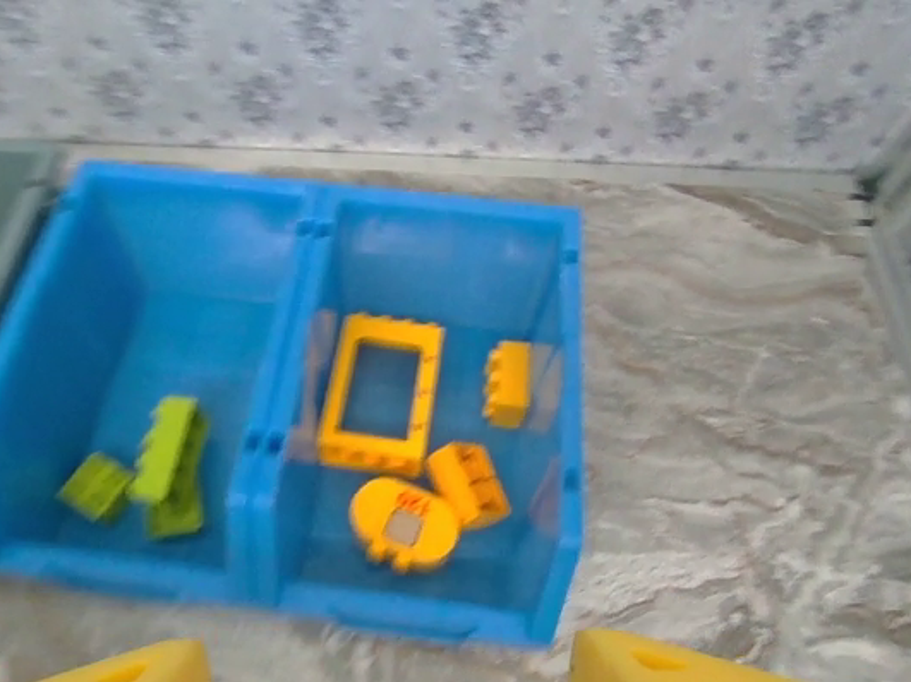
(1) I'm wondering whether the lime green lego at (x=95, y=489) is less wide than 2 cm. Return a boolean.
Solution: False
(2) Of the lime green lego at (x=95, y=489) and the blue bin at (x=156, y=290), which is a longer way from the camera?
Solution: The blue bin
